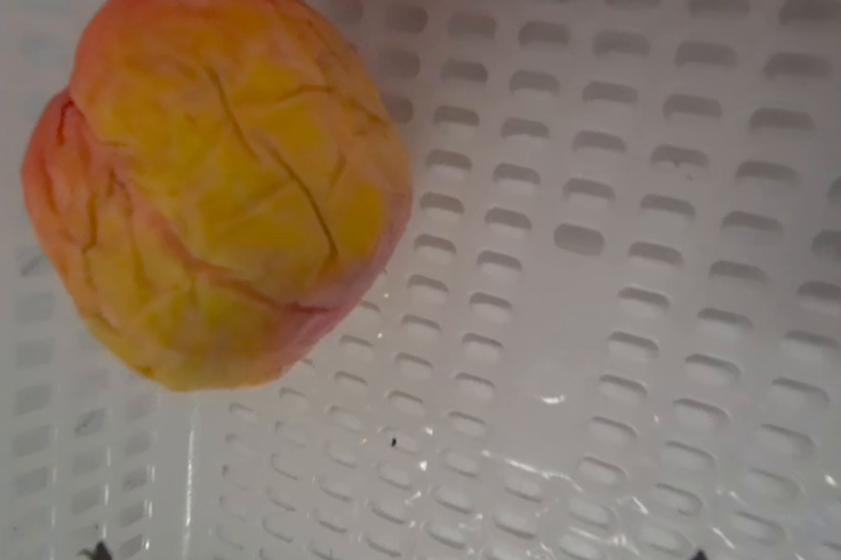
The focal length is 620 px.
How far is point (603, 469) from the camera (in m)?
0.14
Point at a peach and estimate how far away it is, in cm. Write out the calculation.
Location: (216, 167)
Edge pixels: (77, 307), (344, 40)
Span in pixels = sqrt((344 - 77)**2 + (307 - 40)**2) = 378 px
Physical span ~ 6.4 cm
Depth = focal length * physical span / span in pixels = 620 * 6.4 / 378 = 10.5 cm
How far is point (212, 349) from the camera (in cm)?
10.6
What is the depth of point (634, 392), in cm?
13.8
